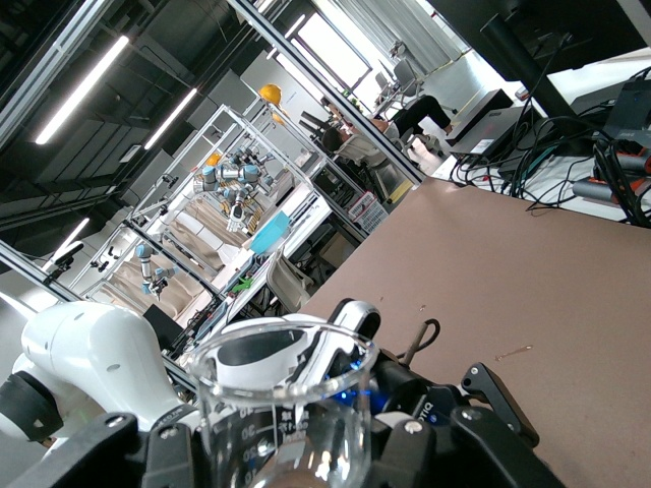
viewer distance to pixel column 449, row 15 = 33.6in
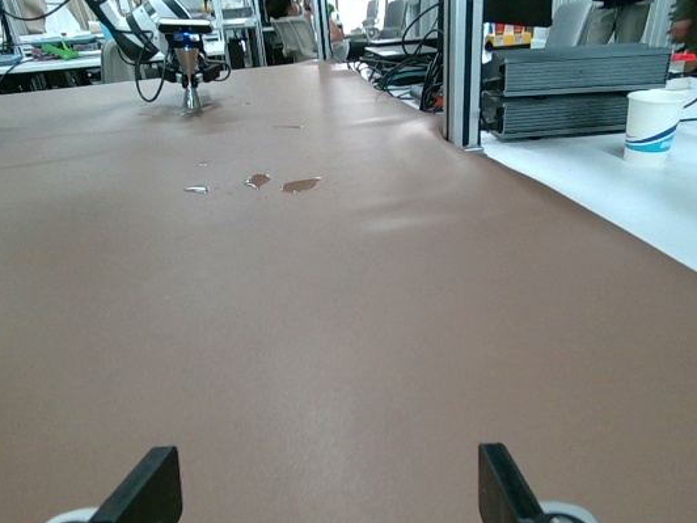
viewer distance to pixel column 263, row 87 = 53.7in
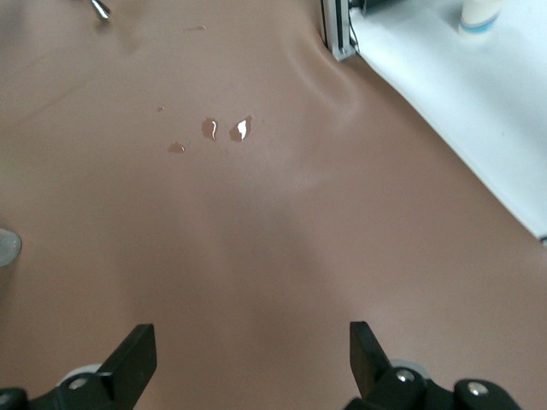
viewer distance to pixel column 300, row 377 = 17.9in
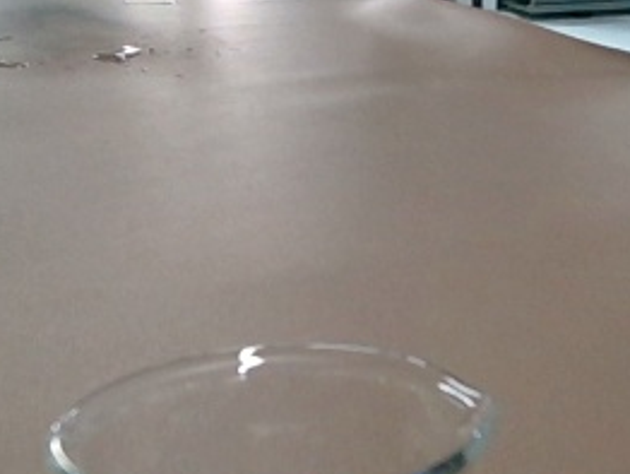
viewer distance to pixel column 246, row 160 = 16.6in
